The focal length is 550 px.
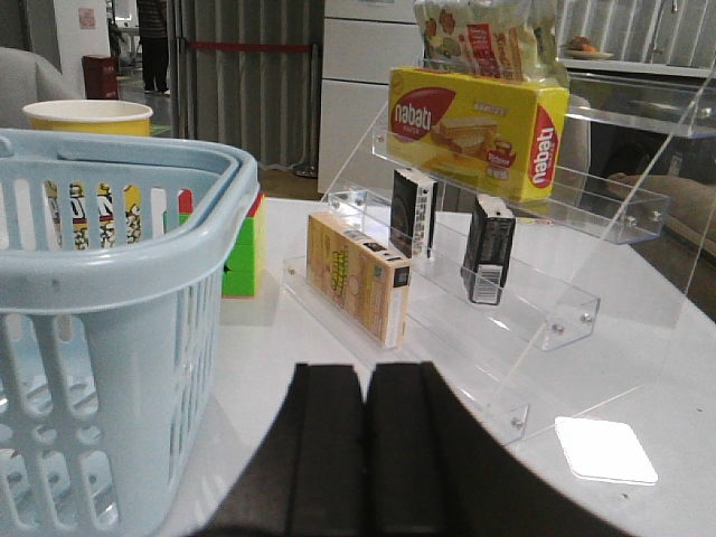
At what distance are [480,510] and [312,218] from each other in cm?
51.2

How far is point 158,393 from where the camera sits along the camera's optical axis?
10.28 inches

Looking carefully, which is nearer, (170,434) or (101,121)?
(170,434)

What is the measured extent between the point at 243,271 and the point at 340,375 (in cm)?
48.0

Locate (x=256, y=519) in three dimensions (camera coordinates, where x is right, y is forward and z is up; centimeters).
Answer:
(-1.2, 6.9, -3.3)

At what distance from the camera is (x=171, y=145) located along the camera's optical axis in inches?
15.59

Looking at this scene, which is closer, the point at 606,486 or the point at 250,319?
the point at 606,486

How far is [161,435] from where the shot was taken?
278 millimetres

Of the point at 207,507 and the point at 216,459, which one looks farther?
the point at 216,459

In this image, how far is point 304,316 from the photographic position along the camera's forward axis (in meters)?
0.557

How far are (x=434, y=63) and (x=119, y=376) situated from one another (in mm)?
453

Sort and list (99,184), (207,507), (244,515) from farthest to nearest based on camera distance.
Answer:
(99,184) > (207,507) > (244,515)

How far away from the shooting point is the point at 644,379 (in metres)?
0.489

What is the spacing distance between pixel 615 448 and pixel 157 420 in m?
0.319

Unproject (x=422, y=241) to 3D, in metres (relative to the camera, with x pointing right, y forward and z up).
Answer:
(0.063, 0.510, 0.013)

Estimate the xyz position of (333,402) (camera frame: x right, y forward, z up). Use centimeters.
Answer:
(-0.4, 9.6, -2.6)

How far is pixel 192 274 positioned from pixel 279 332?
30.1cm

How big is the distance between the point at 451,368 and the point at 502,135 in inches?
8.01

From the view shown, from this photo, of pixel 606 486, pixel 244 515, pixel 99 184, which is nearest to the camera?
pixel 244 515

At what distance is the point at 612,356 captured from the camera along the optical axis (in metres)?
0.522

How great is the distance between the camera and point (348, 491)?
2.98 inches

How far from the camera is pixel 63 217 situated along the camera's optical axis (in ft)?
1.328

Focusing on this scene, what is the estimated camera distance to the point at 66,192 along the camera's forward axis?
398mm
